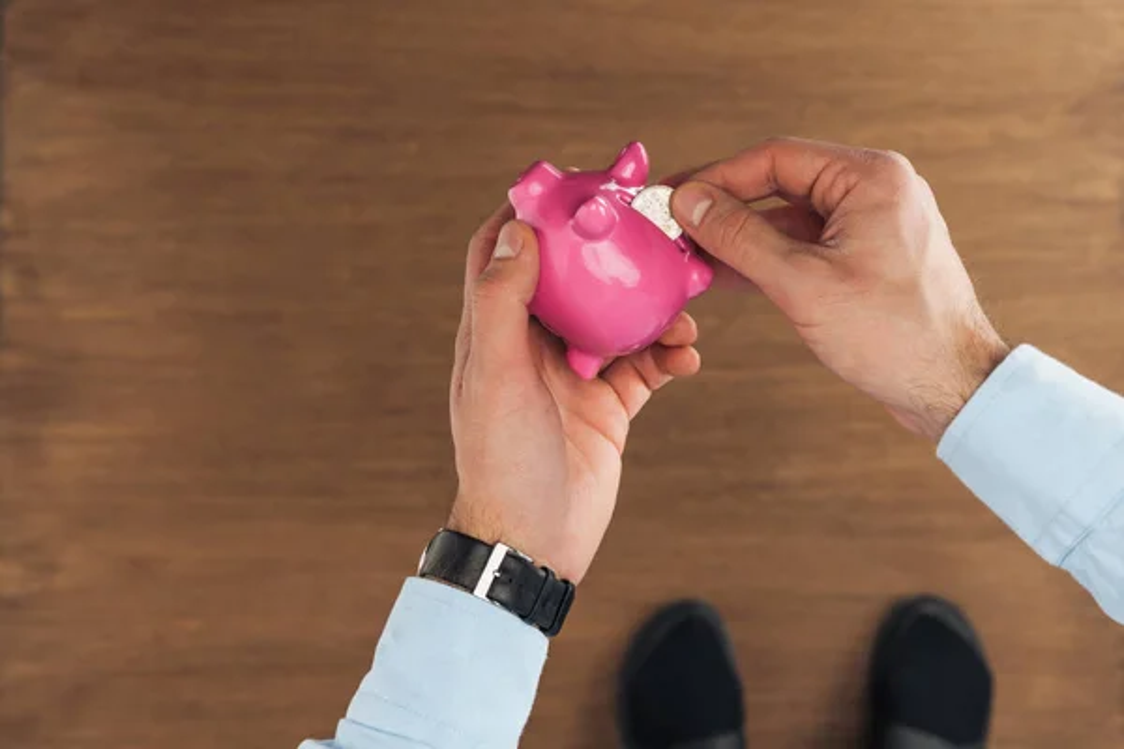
In reality, the pink piggy bank located at (606, 259) is 3in wide.
The pink piggy bank located at (606, 259) has a depth from the camera of 21in.
The real-world distance between the wristwatch located at (499, 579) and the pink piggy bank located at (606, 259) is approximately 6in.
